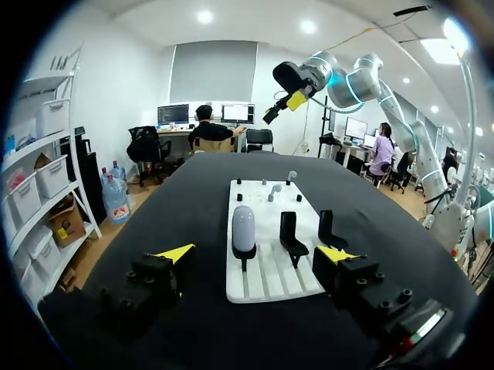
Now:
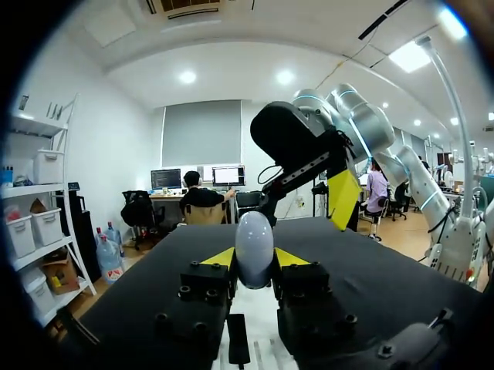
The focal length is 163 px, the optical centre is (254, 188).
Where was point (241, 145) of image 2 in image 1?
[254, 85]
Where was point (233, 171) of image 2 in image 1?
[243, 109]
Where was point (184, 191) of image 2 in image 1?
[191, 126]
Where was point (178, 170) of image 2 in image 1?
[186, 106]
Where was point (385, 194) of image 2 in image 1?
[389, 161]
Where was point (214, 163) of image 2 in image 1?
[224, 100]
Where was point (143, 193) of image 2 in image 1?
[150, 128]
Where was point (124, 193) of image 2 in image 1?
[131, 130]
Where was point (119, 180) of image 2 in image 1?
[124, 119]
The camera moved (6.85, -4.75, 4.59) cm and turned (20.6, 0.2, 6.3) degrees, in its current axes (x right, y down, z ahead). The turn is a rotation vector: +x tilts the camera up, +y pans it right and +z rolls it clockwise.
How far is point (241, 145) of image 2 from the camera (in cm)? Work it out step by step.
In image 1: (254, 85)
Lens distortion: too large to triangulate
Depth by eye ≈ 290.1 cm
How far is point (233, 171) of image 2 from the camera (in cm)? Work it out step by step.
In image 1: (243, 109)
Lens distortion: too large to triangulate
Depth by eye ≈ 274.8 cm
